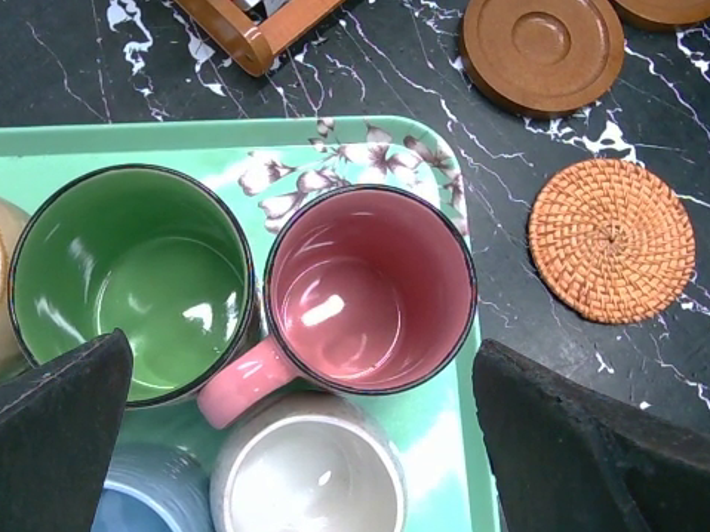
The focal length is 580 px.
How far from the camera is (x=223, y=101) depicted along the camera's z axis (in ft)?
1.223

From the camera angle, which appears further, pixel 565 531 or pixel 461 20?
pixel 461 20

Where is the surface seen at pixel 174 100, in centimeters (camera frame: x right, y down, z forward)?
(-11.7, -10.7, 36.9)

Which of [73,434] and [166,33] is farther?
[166,33]

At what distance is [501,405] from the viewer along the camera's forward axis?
5.12 inches

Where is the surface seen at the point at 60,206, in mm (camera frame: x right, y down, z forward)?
(-126, -25, 238)

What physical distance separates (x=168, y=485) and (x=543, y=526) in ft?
0.662

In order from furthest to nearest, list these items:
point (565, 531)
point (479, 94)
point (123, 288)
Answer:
point (479, 94), point (123, 288), point (565, 531)

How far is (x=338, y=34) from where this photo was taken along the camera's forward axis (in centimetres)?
39.3

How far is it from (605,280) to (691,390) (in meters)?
0.085

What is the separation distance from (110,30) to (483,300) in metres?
0.299

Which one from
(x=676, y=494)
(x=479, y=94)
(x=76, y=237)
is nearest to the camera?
(x=676, y=494)

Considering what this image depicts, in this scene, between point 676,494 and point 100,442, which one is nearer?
point 676,494

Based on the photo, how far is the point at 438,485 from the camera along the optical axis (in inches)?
13.24

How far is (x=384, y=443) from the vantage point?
258mm

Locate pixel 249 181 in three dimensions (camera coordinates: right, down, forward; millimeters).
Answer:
(-66, -52, 359)

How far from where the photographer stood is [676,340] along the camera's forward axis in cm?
37.8

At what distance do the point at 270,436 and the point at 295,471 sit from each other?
42mm

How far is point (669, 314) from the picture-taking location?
380 mm

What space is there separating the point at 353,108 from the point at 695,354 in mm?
265

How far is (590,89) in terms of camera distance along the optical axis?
1.296ft

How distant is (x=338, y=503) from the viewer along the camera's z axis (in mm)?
295

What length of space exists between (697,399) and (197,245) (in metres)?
0.318
